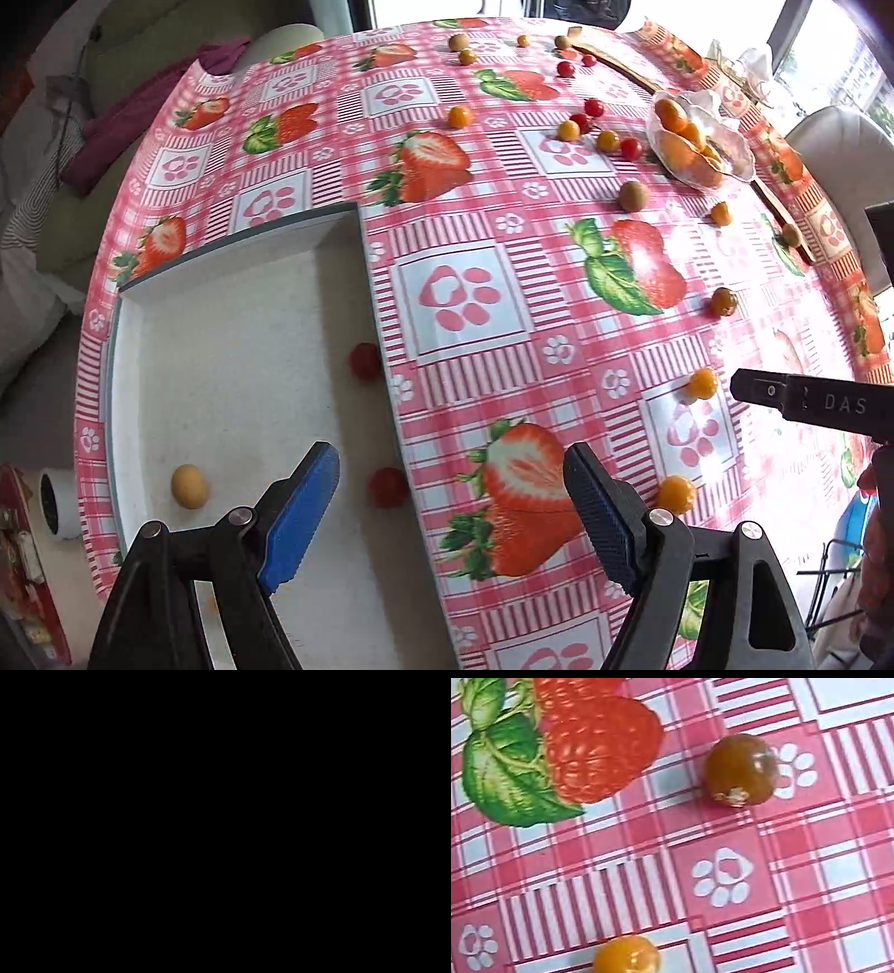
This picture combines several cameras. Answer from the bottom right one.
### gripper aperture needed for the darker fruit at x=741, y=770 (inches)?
roughly 0.9 inches

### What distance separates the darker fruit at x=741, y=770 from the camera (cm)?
roughly 13.5 centimetres

